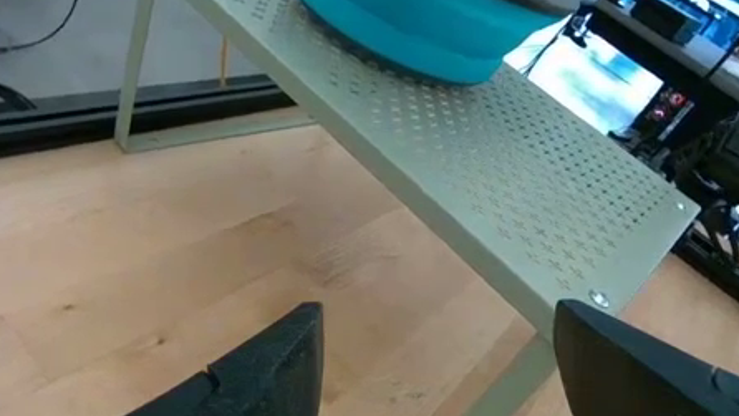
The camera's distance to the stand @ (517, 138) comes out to 30.7 cm.
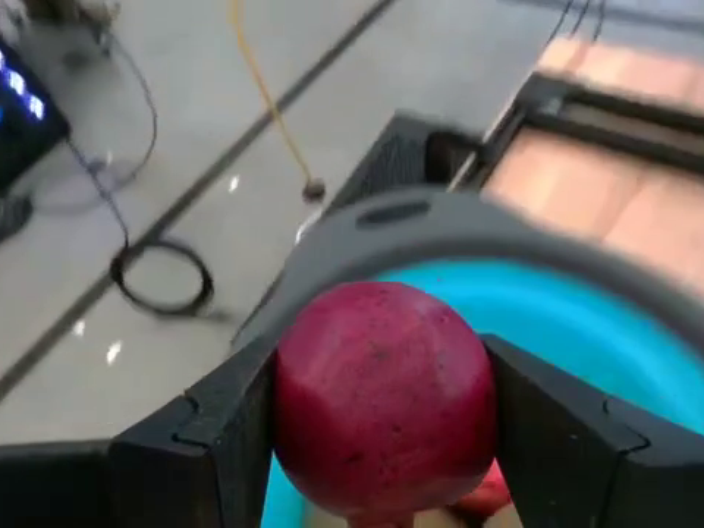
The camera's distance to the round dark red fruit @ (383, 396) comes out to 8.4 cm.
